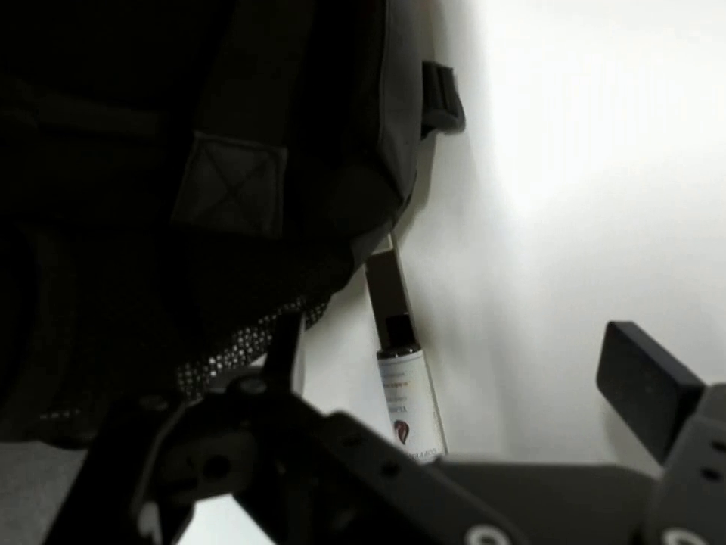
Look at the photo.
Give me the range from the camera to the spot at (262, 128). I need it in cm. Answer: 20.3 cm, roughly.
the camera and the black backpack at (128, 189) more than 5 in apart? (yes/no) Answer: Yes
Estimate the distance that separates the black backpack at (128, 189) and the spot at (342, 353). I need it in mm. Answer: 160 mm
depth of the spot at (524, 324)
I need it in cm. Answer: It's 28.3 cm away.
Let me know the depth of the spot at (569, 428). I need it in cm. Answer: It's 27.9 cm away.
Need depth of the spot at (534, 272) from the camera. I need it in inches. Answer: 11.1 in from the camera.
